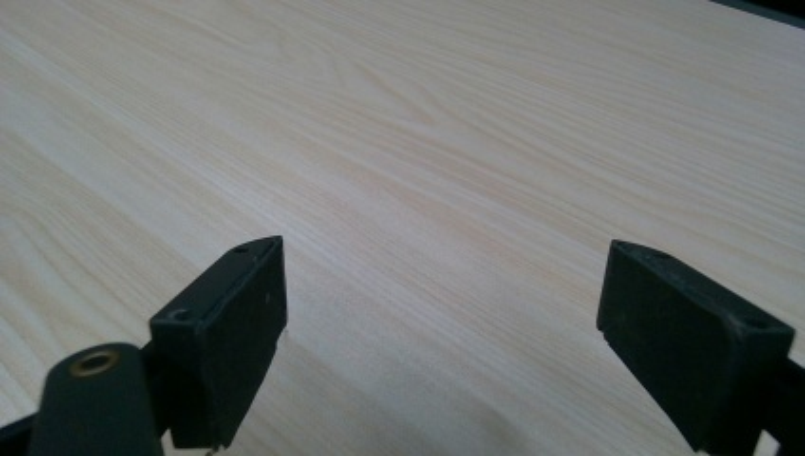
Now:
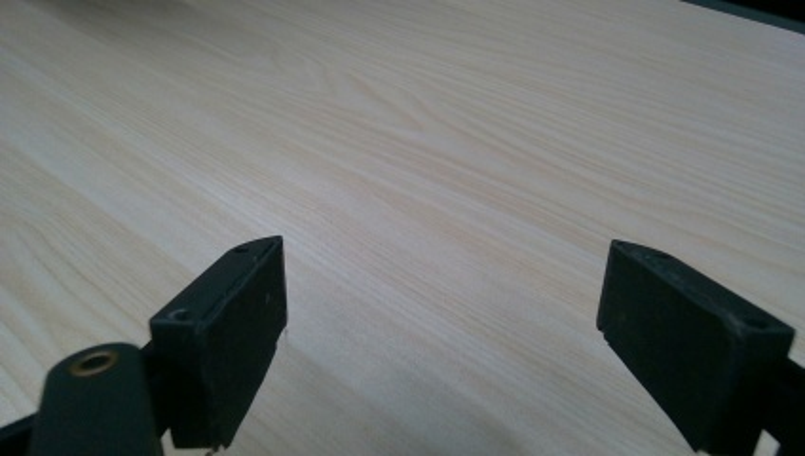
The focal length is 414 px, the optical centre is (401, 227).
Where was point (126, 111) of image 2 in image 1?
[129, 97]
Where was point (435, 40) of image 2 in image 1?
[447, 32]
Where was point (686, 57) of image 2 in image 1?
[701, 55]
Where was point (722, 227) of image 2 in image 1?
[738, 231]
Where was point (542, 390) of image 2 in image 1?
[557, 397]
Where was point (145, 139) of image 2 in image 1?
[149, 127]
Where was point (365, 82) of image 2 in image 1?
[375, 73]
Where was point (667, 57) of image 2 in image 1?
[682, 55]
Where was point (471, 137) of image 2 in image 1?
[484, 133]
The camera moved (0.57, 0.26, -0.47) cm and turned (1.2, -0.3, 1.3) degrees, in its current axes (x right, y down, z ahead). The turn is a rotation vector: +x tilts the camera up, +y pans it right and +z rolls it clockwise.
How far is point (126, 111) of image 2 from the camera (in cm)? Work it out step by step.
Match in image 1: (129, 97)
Lens distortion: small
With the camera's turn undone = (129, 97) rotated by (-1.2, 0.3, -1.3) degrees = (131, 113)
Parallax in x = 131 - 126 = 5 px, too small to triangulate
Depth by eye ≈ 21.2 cm
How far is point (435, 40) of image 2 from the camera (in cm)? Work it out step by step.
Match in image 1: (447, 32)
Lens distortion: small
With the camera's turn undone = (447, 32) rotated by (-1.2, 0.3, -1.3) degrees = (444, 41)
Parallax in x = 444 - 435 = 9 px, too small to triangulate
Depth by eye ≈ 29.6 cm
